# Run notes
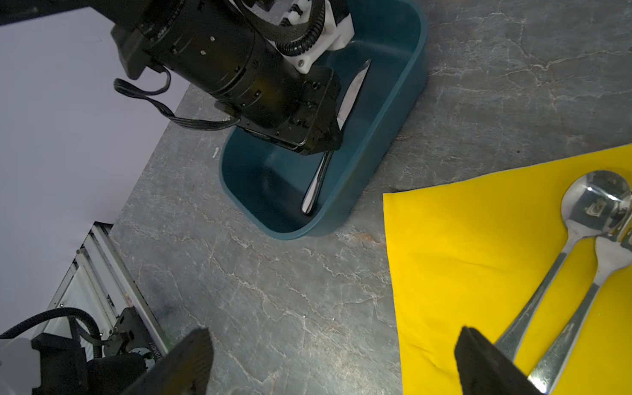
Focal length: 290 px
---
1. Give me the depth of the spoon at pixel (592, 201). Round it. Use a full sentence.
Along the camera's viewing axis, the spoon at pixel (592, 201) is 0.19 meters out.
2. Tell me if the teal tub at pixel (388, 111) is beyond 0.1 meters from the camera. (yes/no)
Yes
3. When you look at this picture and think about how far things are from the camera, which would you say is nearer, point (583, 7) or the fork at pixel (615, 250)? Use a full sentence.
For point (583, 7) versus the fork at pixel (615, 250), closer to the camera is the fork at pixel (615, 250).
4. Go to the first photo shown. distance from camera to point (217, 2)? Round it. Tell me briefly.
The distance between the lens and point (217, 2) is 0.17 meters.
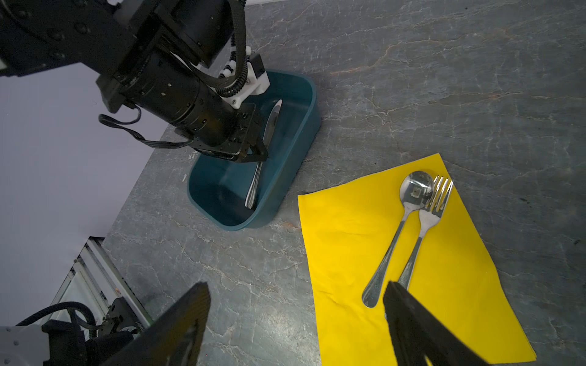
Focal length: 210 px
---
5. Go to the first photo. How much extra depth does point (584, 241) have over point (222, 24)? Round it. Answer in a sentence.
The depth of point (584, 241) minus the depth of point (222, 24) comes out to 0.03 meters.
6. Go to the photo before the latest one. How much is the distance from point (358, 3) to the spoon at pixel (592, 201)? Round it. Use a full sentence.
A string stretched from point (358, 3) to the spoon at pixel (592, 201) would measure 0.27 meters.
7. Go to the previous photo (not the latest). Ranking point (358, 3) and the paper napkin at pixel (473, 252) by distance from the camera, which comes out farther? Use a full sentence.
Between point (358, 3) and the paper napkin at pixel (473, 252), the more distant from the lens is point (358, 3).
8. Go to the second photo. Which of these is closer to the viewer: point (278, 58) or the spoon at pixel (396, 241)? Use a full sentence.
In the depth comparison of point (278, 58) and the spoon at pixel (396, 241), the closer one is the spoon at pixel (396, 241).
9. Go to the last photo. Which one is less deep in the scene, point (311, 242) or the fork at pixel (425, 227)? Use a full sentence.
Out of point (311, 242) and the fork at pixel (425, 227), closest to the camera is the fork at pixel (425, 227).
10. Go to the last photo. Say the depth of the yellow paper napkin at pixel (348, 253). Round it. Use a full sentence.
The yellow paper napkin at pixel (348, 253) lies at roughly 0.27 meters from the camera.
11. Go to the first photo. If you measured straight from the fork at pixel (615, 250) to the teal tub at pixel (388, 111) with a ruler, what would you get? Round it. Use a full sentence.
Going straight from the fork at pixel (615, 250) to the teal tub at pixel (388, 111) covers 0.18 meters.
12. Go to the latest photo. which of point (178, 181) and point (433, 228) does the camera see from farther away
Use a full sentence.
Of point (178, 181) and point (433, 228), the more remote from the camera is point (178, 181).
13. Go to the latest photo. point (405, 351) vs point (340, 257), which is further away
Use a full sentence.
Comparing point (405, 351) with point (340, 257), the object at greater depth is point (340, 257).
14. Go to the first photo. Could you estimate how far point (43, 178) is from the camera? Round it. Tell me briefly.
The range from the camera to point (43, 178) is 0.51 meters.
